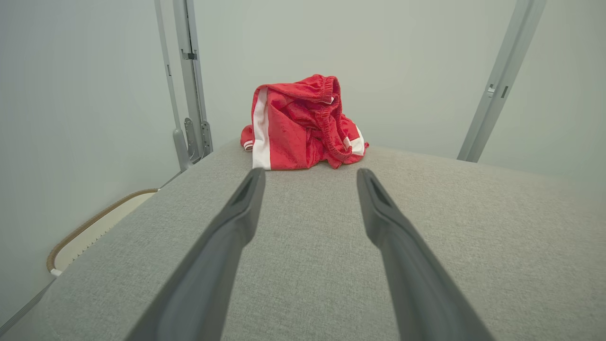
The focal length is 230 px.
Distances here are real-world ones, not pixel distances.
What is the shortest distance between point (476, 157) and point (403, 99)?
12.96 inches

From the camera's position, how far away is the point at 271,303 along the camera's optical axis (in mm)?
209

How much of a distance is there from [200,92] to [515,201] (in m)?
0.98

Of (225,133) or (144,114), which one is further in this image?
(225,133)

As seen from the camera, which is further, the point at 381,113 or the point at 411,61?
the point at 381,113

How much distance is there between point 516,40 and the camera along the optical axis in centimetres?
61.2

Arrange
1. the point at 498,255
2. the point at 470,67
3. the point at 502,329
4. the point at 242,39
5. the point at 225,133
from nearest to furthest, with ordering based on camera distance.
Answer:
the point at 502,329 → the point at 498,255 → the point at 470,67 → the point at 242,39 → the point at 225,133

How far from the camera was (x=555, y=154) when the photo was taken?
27.93 inches

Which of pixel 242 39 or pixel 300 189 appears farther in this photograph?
pixel 242 39

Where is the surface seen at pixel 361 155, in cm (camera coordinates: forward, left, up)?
(43.6, -10.9, 1.1)

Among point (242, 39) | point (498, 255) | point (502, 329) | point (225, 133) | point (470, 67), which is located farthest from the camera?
point (225, 133)

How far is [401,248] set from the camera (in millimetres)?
67

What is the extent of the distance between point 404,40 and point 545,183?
501 millimetres

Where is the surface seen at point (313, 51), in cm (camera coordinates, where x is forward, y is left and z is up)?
(74.5, -3.0, 35.5)

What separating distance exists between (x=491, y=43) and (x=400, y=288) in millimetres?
837

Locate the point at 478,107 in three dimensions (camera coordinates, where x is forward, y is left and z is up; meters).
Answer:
(0.707, -0.541, 0.166)

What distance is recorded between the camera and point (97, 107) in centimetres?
54.7

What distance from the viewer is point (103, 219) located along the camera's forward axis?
1.941 feet

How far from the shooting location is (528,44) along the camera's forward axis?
61.0 cm

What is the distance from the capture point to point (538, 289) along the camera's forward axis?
0.22m

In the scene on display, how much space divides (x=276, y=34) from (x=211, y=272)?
0.82m

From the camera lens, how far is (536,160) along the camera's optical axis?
2.403 ft

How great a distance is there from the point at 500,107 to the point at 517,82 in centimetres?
7.9
